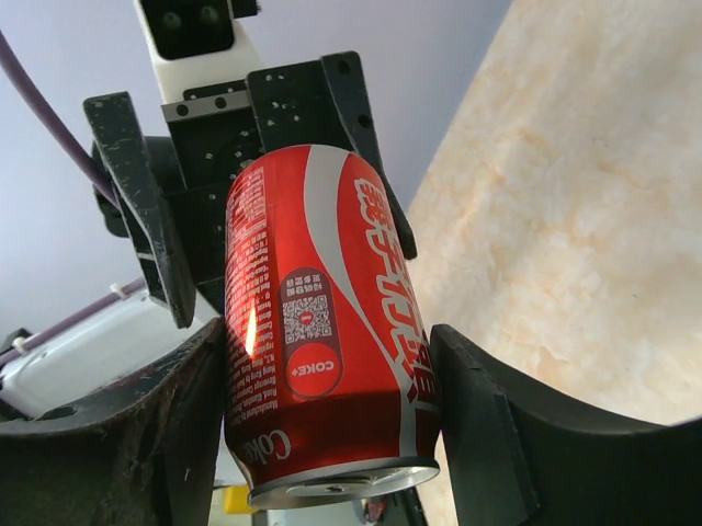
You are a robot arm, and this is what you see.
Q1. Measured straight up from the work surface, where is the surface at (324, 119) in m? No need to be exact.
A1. ~0.24m

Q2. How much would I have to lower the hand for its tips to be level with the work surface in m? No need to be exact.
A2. ~0.24m

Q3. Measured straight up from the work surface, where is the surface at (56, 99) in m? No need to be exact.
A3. ~0.45m

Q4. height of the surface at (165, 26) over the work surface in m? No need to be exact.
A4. ~0.32m

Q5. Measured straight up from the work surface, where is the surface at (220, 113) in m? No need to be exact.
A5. ~0.29m

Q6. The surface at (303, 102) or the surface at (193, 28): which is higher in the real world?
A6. The surface at (193, 28)

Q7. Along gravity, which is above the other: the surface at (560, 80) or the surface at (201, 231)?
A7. The surface at (201, 231)

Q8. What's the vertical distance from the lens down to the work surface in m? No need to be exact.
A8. ~0.30m

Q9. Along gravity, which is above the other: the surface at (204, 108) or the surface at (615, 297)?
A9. The surface at (204, 108)

